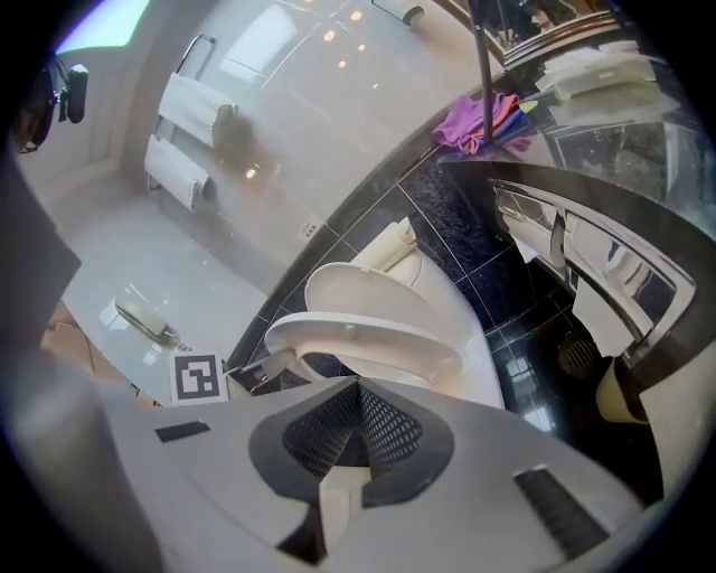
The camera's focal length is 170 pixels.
the surface at (251, 257) distance from viewpoint: 60.3 centimetres.
the surface at (462, 261) or the surface at (399, 244) farther away: The surface at (462, 261).
the surface at (397, 140) depth: 33.5 centimetres.
the surface at (366, 165) depth value: 38.3 centimetres.
